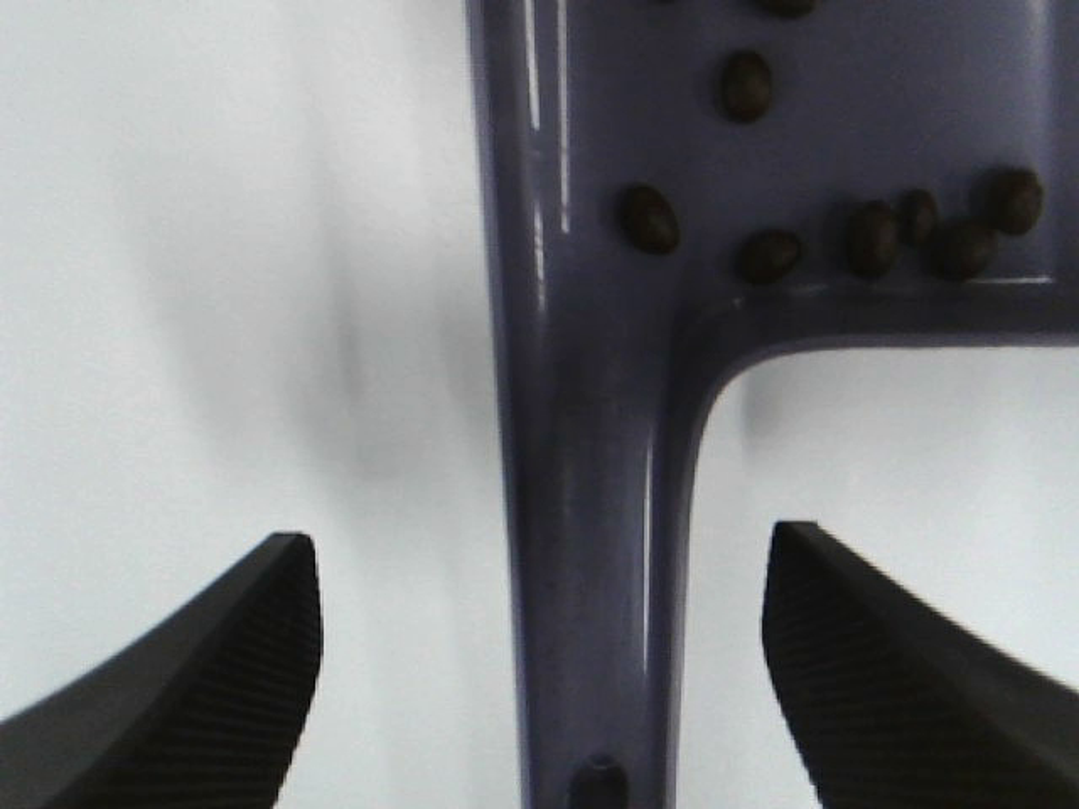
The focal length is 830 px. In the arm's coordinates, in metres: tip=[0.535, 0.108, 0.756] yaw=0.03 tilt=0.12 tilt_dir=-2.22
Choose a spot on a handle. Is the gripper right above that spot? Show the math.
Handle: at (582, 558)
Going straight down, the gripper lands at: (545, 484)
Error right in the image ≈ 0.007 m
Error up in the image ≈ -0.014 m
Image right, in the arm's axes = (cos(yaw), sin(yaw)) = (cos(0.03), sin(0.03)) = (1.000, 0.030)
Image up, in the arm's axes = (-sin(yaw), cos(yaw)) = (-0.030, 1.000)
Move = error right × image right + error up × image up = 0.007 × (1.000, 0.030) + (-0.014) × (-0.030, 1.000) = (0.007, -0.014) m
Goal = tip + move = (0.535, 0.108) + (0.007, -0.014) = (0.542, 0.094) m
Distance to move = √(0.007² + (-0.014)²) = 0.016 m
Lined up (within 0.02 m)? 0.016 < 0.02, so yes
